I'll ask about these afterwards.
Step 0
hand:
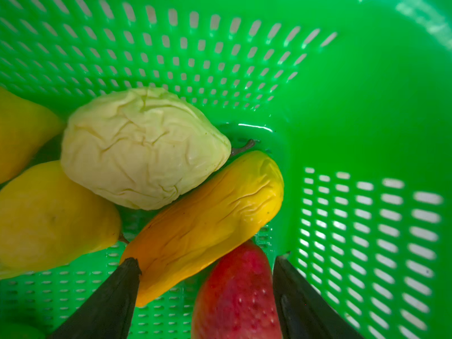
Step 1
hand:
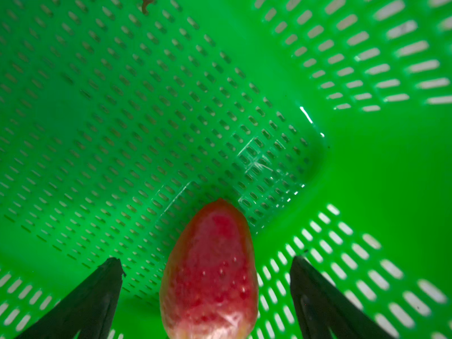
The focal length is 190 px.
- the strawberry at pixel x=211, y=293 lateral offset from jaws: 0.5 centimeters right
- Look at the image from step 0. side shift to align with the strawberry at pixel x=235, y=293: 2.1 centimeters right
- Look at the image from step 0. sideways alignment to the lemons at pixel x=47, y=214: 7.6 centimeters left
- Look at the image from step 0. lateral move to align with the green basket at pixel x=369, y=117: 8.3 centimeters right
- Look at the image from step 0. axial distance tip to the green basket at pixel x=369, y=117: 3.0 centimeters
